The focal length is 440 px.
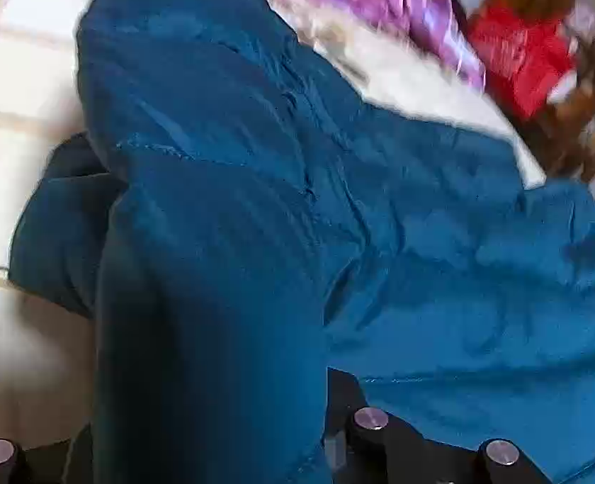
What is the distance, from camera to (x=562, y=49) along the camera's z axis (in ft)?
3.67

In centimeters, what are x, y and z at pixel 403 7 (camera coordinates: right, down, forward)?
(27.3, -56.5, 93.4)

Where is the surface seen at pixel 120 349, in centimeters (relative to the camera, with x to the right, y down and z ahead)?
(-2.9, 1.8, 6.8)

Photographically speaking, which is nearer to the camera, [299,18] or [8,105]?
[8,105]

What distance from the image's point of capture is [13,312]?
151 millimetres

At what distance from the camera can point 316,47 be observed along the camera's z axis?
50.5 centimetres

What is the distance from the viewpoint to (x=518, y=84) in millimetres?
1147

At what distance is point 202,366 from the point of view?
66mm

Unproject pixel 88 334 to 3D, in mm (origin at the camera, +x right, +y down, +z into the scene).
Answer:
(-88, 40, 167)

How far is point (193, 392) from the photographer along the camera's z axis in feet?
0.21

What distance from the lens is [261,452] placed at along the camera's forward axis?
0.06 metres

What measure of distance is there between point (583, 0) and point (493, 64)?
578 mm

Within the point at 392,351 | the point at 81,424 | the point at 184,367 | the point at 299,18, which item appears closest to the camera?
the point at 184,367

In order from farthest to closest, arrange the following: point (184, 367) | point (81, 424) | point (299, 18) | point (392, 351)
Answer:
point (299, 18), point (392, 351), point (81, 424), point (184, 367)

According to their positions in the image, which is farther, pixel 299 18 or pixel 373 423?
pixel 299 18

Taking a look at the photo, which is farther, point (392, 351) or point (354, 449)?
point (392, 351)

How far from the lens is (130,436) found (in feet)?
0.20

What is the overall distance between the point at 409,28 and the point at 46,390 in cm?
107.1

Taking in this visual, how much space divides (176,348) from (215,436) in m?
0.02

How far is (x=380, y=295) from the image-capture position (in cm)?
20.8

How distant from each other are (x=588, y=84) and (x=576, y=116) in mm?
122

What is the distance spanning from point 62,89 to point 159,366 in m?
0.24

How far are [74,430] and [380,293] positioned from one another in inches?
5.89
